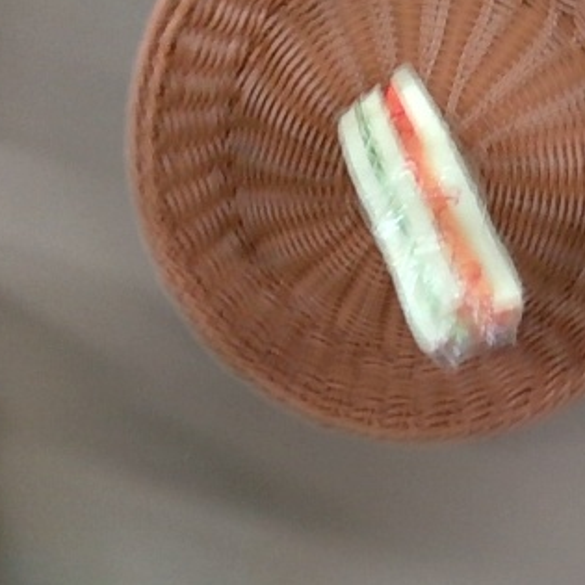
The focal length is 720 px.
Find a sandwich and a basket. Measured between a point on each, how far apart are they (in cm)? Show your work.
Sandwich: at (426, 238), depth ~ 32.4 cm
Basket: at (244, 162), depth ~ 40.9 cm
Offset in the image plane ~ 11.8 cm
Depth offset = 40.9 - 32.4 = 8.5 cm
Distance = sqrt(offset in the image plane**2 + depth offset**2) = sqrt(11.8**2 + 8.5**2) = 14.5 cm
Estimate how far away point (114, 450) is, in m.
0.532
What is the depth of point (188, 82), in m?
0.370
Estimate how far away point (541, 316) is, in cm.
41.9
